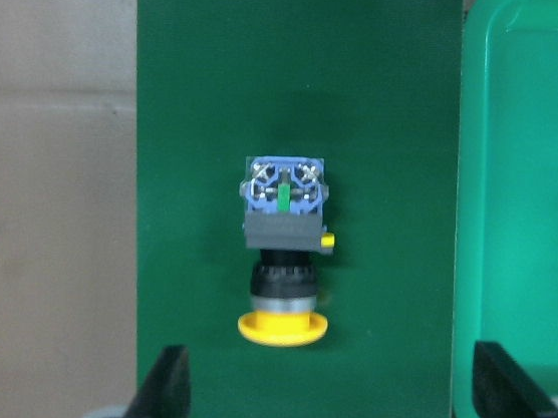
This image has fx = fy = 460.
The approach depth from the fingertips to the green tray at 534,281 is about 113 millimetres.
To be in line with the green tray at 534,281, the fingertips should slide 130 millimetres to the right.
The gap between the jaw tips and the yellow cap at 270,329 is about 38 millimetres.
